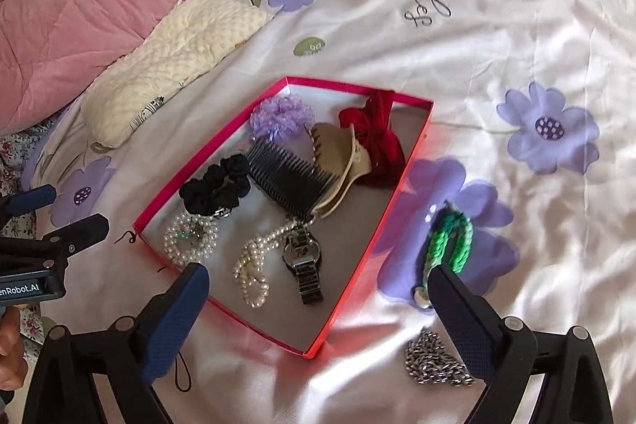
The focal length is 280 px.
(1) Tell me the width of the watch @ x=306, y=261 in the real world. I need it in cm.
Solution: 2.7 centimetres
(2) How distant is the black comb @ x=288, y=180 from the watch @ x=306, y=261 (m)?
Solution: 0.079 metres
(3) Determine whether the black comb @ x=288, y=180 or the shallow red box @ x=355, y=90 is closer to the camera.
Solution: The black comb
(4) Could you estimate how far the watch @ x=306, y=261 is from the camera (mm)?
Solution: 202 millimetres
